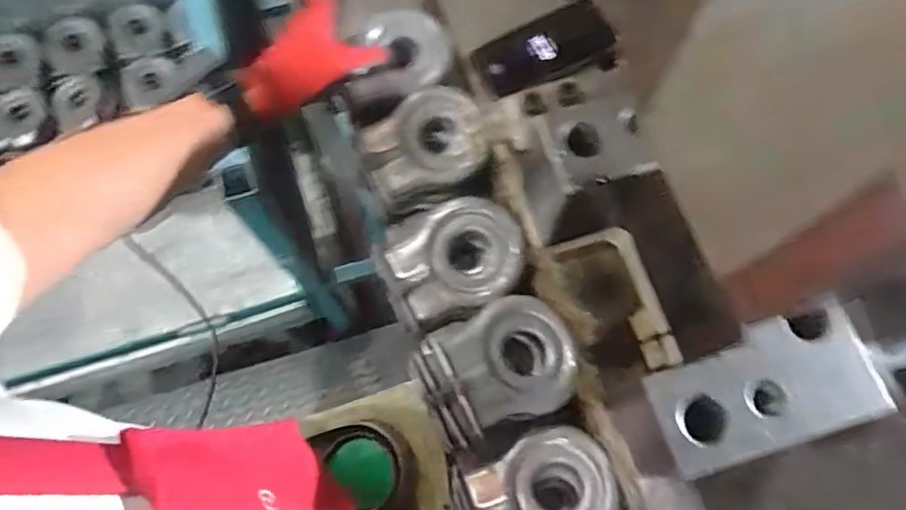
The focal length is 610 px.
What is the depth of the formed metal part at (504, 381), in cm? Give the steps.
Edge pixels: (425, 402), (570, 334)
Actual size ≈ 13.0 cm
Apparent size = √((570 - 425)² + (402 - 334)²) = 160 px
Depth = focal length × actual size / apparent size = 610 × 13.0 / 160 = 49.6 cm
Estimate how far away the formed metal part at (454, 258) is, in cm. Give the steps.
Edge pixels: (392, 285), (521, 231)
Actual size ≈ 12.8 cm
Apparent size = √((521 - 392)² + (285 - 231)²) = 140 px
Depth = focal length × actual size / apparent size = 610 × 12.8 / 140 = 55.8 cm
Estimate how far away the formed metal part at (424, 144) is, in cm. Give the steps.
Edge pixels: (364, 162), (483, 122)
Actual size ≈ 12.0 cm
Apparent size = √((483 - 364)² + (162 - 122)²) = 126 px
Depth = focal length × actual size / apparent size = 610 × 12.0 / 126 = 58.1 cm
